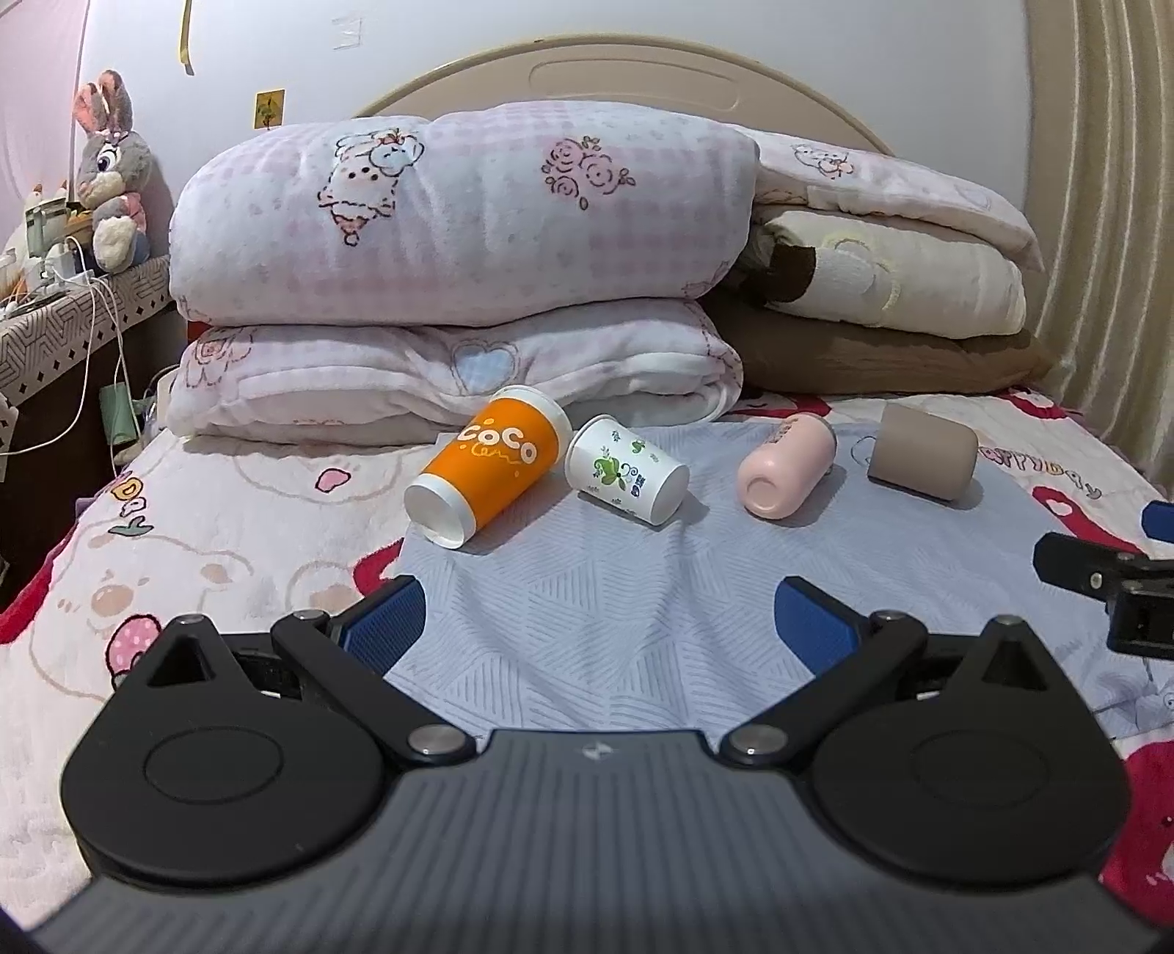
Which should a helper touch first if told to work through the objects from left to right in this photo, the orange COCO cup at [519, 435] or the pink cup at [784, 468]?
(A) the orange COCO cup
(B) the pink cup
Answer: (A) the orange COCO cup
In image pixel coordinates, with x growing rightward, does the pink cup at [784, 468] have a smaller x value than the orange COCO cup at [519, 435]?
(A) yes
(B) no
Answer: (B) no
